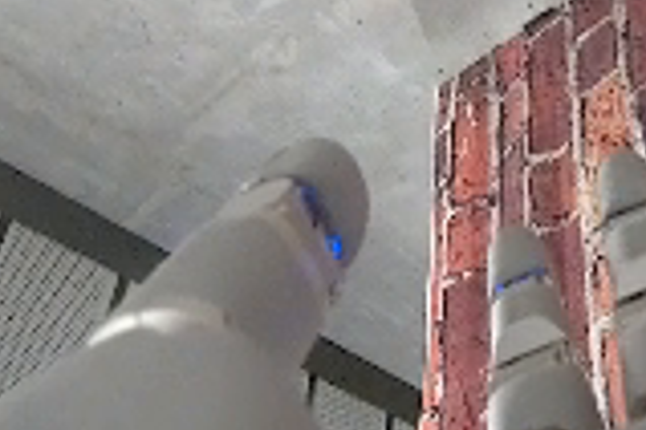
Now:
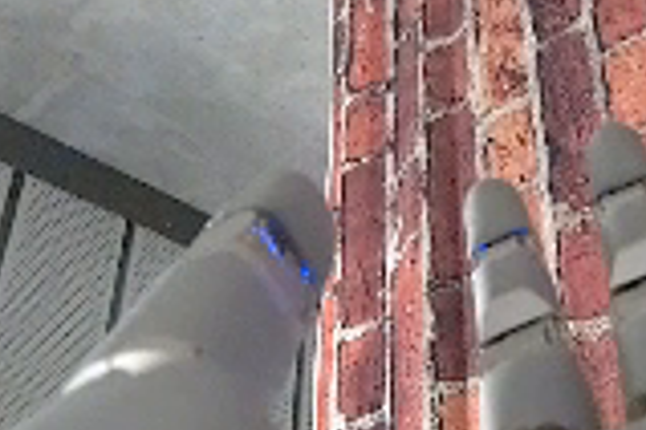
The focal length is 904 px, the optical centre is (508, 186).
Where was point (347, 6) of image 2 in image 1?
[450, 119]
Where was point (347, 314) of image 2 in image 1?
out of view
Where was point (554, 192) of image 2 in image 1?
out of view
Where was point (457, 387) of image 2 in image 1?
out of view
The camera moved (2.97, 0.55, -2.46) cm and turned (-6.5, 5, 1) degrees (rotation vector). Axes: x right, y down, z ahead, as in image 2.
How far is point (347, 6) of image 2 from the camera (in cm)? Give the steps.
In image 1: (450, 119)
Lens distortion: small, but non-square pixels can throw off triangulation
Depth: about 114.5 cm
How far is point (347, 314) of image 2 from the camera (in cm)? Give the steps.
In image 1: out of view, so can't triangulate
Depth: about 89.4 cm
